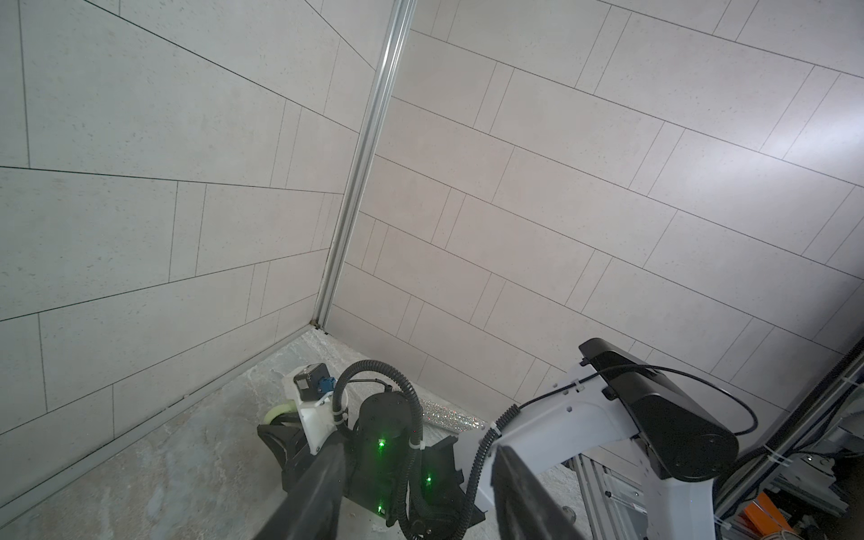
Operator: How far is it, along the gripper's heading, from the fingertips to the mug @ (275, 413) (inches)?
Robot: 9.2 in.
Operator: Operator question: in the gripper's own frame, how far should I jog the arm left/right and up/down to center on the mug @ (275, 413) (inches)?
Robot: 7.8 in left, 9.8 in down.
